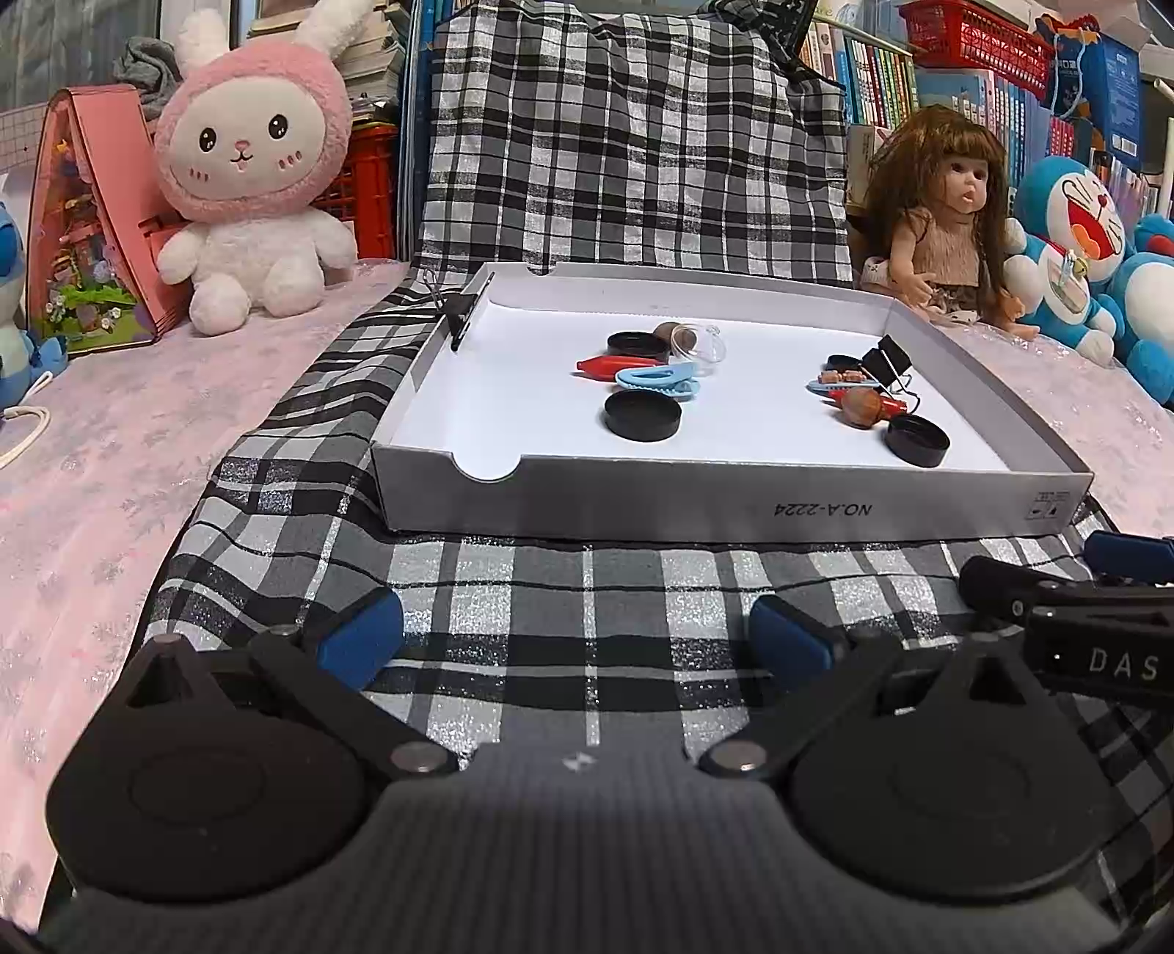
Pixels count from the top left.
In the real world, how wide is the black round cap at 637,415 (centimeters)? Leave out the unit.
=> 3.2
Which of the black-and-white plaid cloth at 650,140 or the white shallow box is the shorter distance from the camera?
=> white shallow box
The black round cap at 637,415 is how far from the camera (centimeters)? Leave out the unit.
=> 23.1
